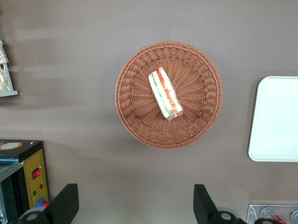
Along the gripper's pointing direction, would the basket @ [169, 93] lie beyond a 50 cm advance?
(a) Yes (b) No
b
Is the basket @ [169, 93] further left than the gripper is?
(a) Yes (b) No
b
